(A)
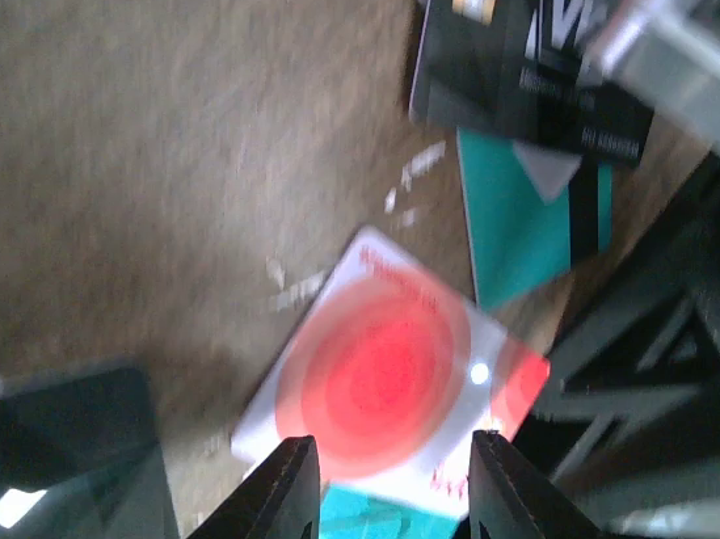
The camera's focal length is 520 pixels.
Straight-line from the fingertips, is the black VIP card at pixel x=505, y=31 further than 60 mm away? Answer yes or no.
yes
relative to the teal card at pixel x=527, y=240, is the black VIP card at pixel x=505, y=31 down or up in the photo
up
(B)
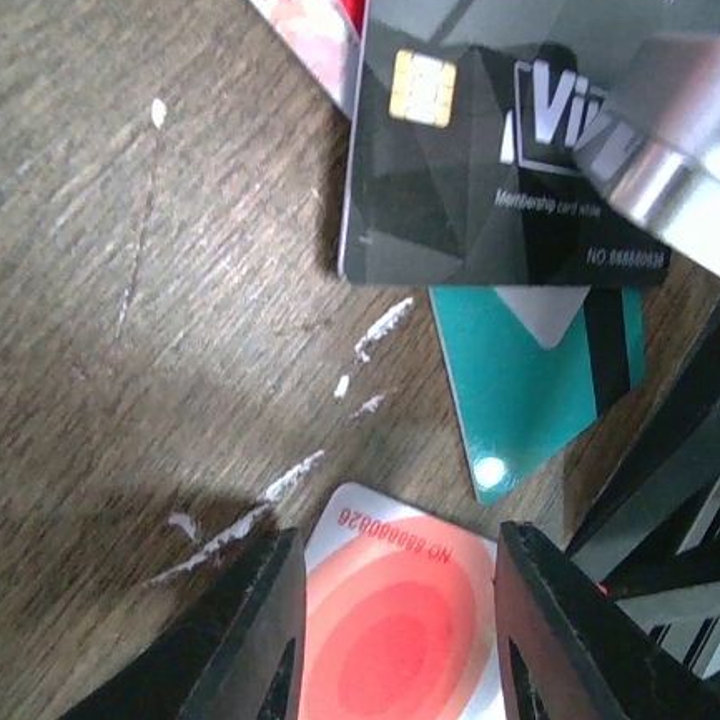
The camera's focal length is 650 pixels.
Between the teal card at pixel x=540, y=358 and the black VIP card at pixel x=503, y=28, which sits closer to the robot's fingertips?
teal card
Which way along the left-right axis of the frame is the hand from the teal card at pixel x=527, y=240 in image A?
left
